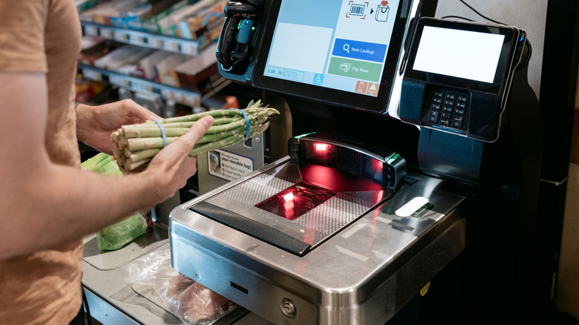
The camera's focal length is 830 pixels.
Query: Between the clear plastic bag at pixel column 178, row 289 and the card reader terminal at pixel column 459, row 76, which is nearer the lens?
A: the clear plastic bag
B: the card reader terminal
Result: B
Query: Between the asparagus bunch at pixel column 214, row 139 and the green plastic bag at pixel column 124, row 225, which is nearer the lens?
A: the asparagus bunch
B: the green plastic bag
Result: A
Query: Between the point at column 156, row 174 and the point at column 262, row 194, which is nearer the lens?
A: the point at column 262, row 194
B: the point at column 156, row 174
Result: B
